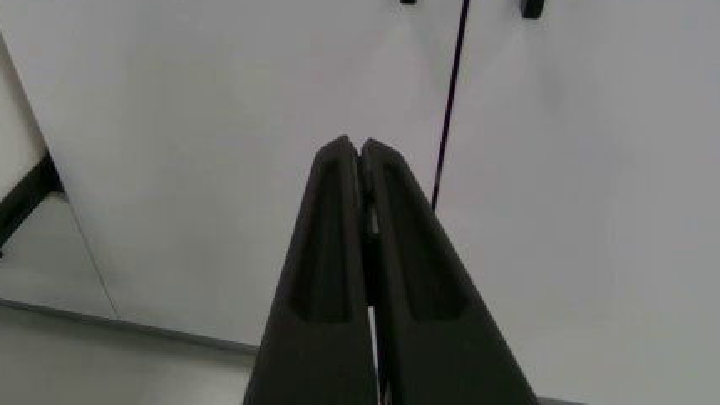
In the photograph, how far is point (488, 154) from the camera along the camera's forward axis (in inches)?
18.84

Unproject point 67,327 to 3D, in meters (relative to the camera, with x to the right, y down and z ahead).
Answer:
(-0.444, 0.189, 0.807)

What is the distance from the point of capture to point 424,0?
0.393 meters

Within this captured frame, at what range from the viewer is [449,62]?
1.392 feet

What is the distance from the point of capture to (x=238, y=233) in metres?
0.582

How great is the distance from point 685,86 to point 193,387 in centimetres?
68.2

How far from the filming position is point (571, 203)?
50.5cm

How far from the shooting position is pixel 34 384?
0.752 m

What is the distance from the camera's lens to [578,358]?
656 millimetres

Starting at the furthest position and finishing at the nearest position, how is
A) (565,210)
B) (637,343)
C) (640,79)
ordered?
1. (637,343)
2. (565,210)
3. (640,79)

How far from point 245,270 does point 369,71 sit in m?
0.296

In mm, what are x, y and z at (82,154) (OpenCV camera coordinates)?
(-283, -48, 535)

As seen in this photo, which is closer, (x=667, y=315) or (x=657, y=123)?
(x=657, y=123)

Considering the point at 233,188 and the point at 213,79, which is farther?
the point at 233,188

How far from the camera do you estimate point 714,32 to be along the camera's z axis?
0.388 meters

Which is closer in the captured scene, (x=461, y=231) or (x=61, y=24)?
(x=61, y=24)

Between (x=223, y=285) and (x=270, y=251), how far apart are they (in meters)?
0.095

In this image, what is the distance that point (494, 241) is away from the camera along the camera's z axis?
0.548 meters

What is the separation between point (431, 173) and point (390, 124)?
2.47 inches

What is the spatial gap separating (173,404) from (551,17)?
670 mm

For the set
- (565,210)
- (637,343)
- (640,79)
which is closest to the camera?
(640,79)

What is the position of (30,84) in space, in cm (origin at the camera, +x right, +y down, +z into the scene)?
(-30.9, -11.0, 48.5)

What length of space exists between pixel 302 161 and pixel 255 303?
236 millimetres
